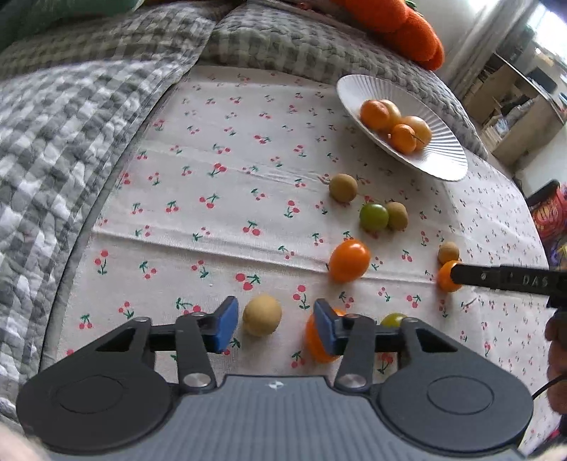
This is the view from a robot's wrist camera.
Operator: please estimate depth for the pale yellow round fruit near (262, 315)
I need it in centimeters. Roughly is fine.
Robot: about 16 centimeters
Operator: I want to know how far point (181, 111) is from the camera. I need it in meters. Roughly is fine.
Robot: about 0.26 meters
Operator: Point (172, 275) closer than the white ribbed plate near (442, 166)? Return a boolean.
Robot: true
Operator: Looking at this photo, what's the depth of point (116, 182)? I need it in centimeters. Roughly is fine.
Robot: about 20 centimeters
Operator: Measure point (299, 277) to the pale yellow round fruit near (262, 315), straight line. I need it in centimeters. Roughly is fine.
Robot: about 5 centimeters
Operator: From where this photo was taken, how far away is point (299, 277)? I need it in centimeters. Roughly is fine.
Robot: about 20 centimeters
